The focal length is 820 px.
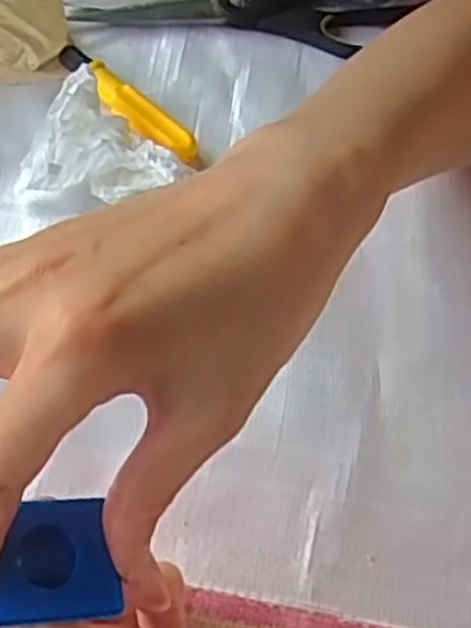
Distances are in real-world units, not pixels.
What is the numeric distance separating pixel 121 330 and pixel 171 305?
15mm

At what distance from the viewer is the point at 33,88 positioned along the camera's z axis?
0.452 m

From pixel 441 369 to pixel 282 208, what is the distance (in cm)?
18.9

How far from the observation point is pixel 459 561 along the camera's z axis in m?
0.361

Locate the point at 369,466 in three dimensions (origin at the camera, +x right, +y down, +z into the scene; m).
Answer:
(0.055, 0.062, 0.375)

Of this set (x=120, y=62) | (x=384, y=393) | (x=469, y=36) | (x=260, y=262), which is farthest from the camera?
(x=120, y=62)

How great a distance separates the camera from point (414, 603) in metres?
0.351

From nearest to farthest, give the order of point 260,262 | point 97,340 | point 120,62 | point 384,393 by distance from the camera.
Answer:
point 97,340, point 260,262, point 384,393, point 120,62

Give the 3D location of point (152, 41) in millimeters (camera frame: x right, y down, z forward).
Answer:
(-49, -164, 472)

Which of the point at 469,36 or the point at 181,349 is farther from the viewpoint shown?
the point at 469,36

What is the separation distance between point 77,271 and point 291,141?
0.279ft

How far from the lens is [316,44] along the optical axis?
48.0cm

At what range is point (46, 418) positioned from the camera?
20.9 cm

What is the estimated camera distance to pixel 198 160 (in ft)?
1.432

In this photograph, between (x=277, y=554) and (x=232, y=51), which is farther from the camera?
(x=232, y=51)

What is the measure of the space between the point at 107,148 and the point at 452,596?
245 mm

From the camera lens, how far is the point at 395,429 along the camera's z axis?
384 millimetres

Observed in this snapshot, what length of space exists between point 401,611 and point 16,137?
0.956 ft

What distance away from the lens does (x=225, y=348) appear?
0.230 metres

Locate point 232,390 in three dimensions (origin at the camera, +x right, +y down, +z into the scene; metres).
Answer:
(-0.002, 0.020, 0.238)

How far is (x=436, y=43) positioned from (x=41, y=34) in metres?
0.215

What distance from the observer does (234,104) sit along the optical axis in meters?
0.455

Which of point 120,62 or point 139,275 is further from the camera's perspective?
point 120,62
